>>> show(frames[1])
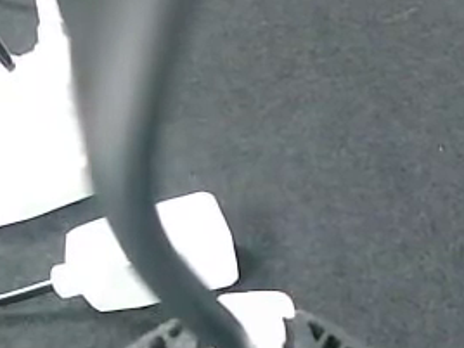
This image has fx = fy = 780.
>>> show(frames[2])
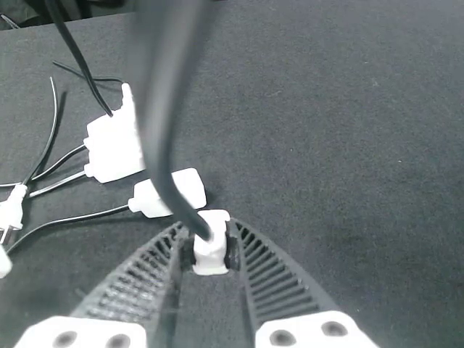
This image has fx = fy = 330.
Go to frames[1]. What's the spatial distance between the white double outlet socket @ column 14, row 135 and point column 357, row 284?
The vector from the white double outlet socket @ column 14, row 135 to point column 357, row 284 has a length of 12.8 cm.
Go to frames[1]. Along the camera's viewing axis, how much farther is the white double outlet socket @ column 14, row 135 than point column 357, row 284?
Measured from the camera, the white double outlet socket @ column 14, row 135 sits behind point column 357, row 284 by 4.1 cm.
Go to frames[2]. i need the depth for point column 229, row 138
The camera is separated from point column 229, row 138 by 26.9 cm.
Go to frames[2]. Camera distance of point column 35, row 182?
Seen from the camera, point column 35, row 182 lies at a depth of 27.3 cm.
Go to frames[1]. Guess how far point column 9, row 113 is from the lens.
Point column 9, row 113 is at a depth of 28.2 cm.
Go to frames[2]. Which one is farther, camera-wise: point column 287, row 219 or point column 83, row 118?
In terms of distance to the camera, between point column 287, row 219 and point column 83, row 118 the larger belongs to point column 83, row 118.
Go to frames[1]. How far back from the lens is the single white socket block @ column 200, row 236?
The single white socket block @ column 200, row 236 appears at a camera distance of 23.9 cm.
